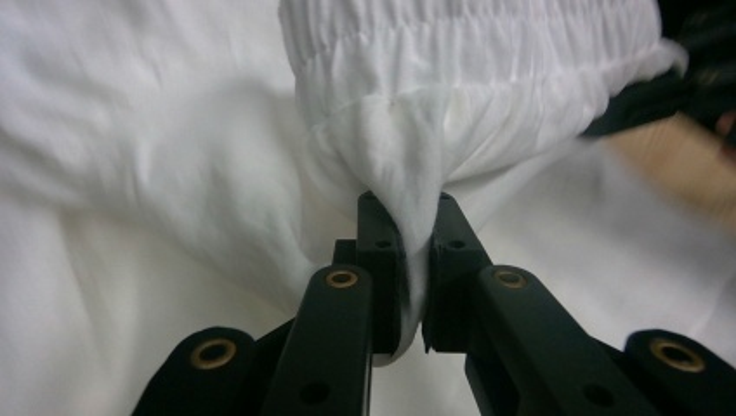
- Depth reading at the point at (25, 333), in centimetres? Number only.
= 14
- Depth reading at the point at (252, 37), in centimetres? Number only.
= 29
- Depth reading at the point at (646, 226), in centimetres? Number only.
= 26
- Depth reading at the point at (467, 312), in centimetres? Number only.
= 8
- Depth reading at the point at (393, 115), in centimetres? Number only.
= 10
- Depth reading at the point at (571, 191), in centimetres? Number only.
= 27
